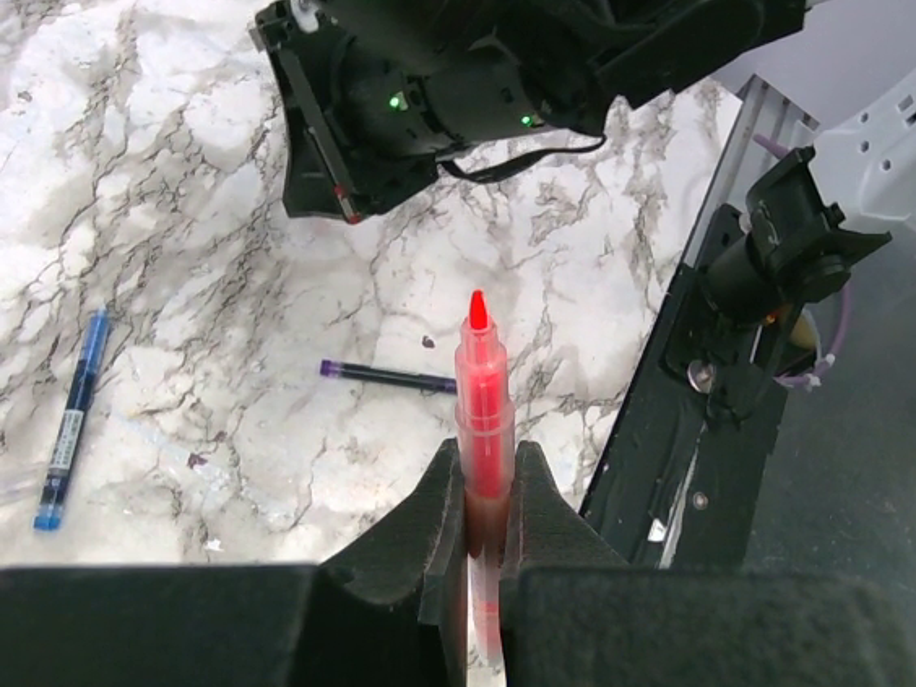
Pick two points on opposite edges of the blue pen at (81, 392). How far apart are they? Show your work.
Physical size ≈ 11.5 cm
Edge pixels: (45, 530), (103, 310)
Size in pixels = √((103 - 45)² + (530 - 310)²) = 228 px
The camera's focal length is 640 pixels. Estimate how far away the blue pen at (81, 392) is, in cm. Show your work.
Depth = focal length × physical size / size in pixels = 640 × 11.5 / 228 = 32.3 cm
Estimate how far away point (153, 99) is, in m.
0.404
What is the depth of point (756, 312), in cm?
50.2
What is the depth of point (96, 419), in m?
0.324
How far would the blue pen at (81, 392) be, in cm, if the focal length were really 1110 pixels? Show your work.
Depth = focal length × physical size / size in pixels = 1110 × 11.5 / 228 = 56.0 cm
